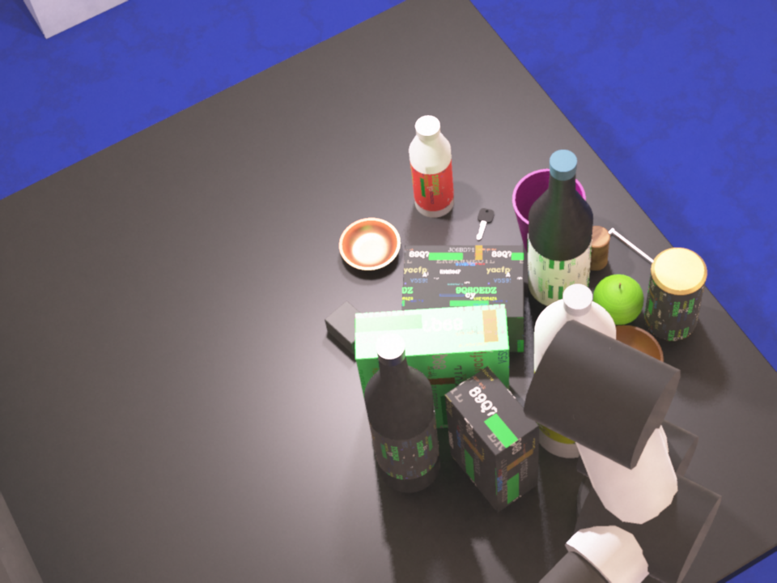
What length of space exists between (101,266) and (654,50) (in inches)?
58.55

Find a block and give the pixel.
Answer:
[343,325]

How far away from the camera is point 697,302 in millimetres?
1768

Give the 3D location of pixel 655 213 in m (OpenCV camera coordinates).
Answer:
(0.515, -0.150, 2.819)

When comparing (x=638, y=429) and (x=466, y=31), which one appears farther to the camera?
(x=466, y=31)

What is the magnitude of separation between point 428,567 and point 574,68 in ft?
5.105

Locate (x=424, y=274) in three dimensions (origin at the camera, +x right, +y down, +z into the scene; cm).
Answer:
(4.5, -2.1, 181.1)

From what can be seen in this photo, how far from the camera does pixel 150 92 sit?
306.9 centimetres

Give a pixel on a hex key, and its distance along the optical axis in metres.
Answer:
(630, 245), 1.907 metres

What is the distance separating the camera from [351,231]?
1.941 meters

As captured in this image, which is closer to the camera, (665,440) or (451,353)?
(665,440)

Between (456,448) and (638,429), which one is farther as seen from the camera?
(456,448)

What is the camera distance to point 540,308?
184.7cm

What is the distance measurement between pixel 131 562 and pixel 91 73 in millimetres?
1609

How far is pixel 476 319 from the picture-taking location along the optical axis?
165.3cm

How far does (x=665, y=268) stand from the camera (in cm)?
175.0

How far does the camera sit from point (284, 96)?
2084 millimetres

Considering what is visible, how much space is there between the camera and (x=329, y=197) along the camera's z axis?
198.9cm

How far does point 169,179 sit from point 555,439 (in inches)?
26.29
